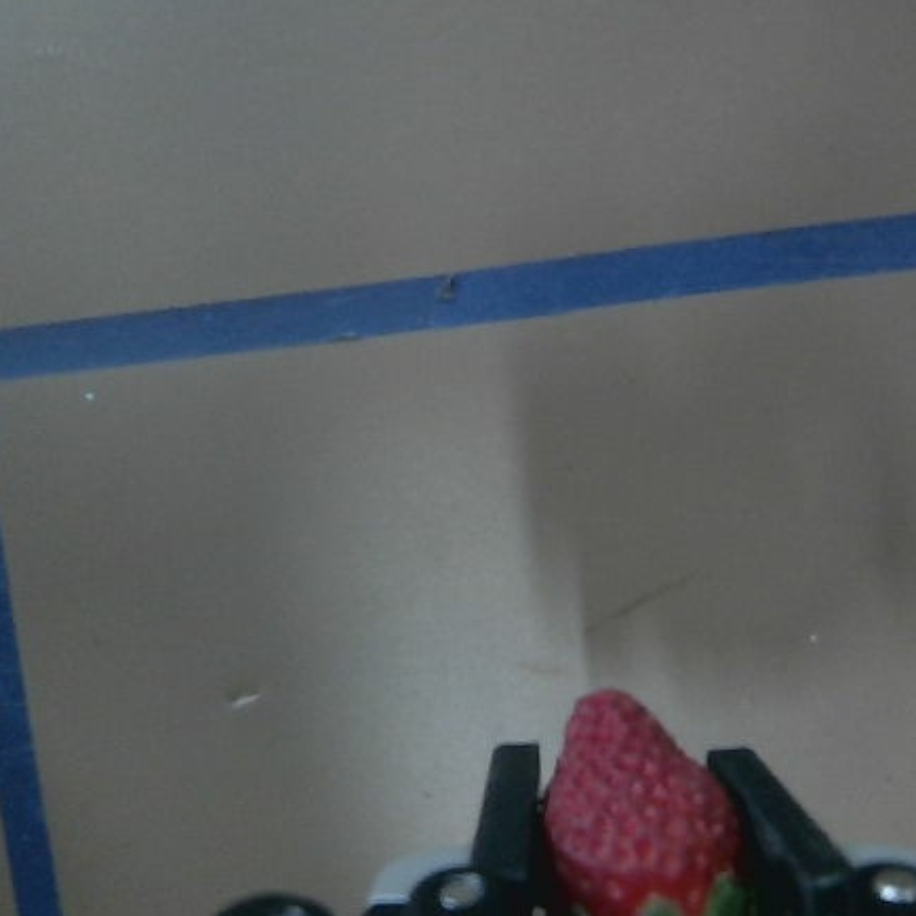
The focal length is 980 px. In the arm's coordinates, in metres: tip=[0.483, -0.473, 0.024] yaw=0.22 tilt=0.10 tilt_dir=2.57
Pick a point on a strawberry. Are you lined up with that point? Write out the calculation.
Strawberry: pixel (639, 818)
Going straight down, the gripper lands at: (629, 805)
Offset right in the image ≈ 0.002 m
Offset up in the image ≈ 0.010 m
Image right, in the arm's axes = (cos(yaw), sin(yaw)) = (cos(0.22), sin(0.22)) = (0.976, 0.218)
Image up, in the arm's axes = (-sin(yaw), cos(yaw)) = (-0.218, 0.976)
Move = offset right × image right + offset up × image up = 0.002 × (0.976, 0.218) + 0.010 × (-0.218, 0.976) = (0.000, 0.010) m
New position = tip + move = (0.483, -0.473) + (0.000, 0.010) = (0.483, -0.463) m
Distance to move = √(0.000² + 0.010²) = 0.010 m
Lined up (within 0.02 m)? 0.010 < 0.02, so yes
